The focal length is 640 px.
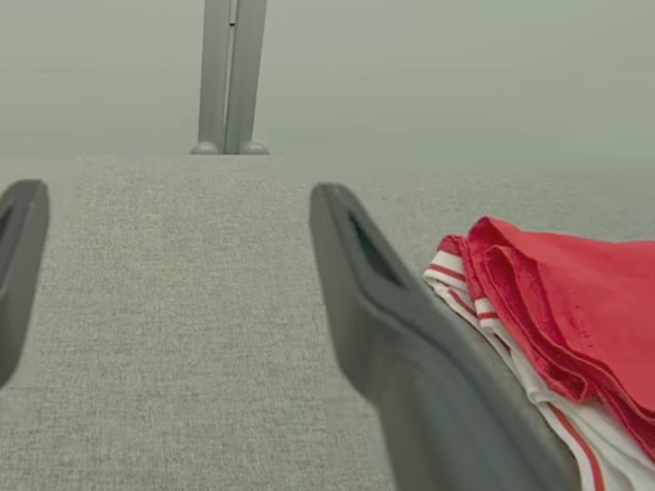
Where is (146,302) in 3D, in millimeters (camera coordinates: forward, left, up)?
(324, 92, -30)

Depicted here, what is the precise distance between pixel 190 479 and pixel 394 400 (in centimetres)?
19.0

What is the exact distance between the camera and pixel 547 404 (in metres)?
0.309

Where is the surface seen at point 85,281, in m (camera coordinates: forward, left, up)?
(0.330, 0.129, -0.021)

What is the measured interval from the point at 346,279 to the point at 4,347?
48 mm

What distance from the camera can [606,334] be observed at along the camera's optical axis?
1.041 feet

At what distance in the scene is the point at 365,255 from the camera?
0.322 ft

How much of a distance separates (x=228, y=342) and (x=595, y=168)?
400 mm

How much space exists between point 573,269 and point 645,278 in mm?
46

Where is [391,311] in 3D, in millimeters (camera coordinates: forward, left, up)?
(88, -8, -8)

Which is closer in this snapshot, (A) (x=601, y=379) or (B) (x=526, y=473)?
(B) (x=526, y=473)

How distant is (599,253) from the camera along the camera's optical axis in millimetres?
368

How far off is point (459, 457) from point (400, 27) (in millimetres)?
813

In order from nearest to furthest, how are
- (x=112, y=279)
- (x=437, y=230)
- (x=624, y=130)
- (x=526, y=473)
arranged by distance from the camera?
(x=526, y=473) < (x=112, y=279) < (x=437, y=230) < (x=624, y=130)

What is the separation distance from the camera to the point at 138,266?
34.8 centimetres

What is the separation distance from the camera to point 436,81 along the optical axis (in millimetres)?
881

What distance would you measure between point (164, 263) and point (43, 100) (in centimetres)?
49.6

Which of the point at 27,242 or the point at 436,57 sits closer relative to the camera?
the point at 27,242

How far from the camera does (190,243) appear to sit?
376 mm

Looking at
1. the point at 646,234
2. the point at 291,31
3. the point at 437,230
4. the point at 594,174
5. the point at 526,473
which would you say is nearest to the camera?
the point at 526,473

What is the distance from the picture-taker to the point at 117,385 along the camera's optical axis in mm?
277

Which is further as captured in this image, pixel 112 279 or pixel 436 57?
pixel 436 57

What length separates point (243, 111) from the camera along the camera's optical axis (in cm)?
82.5
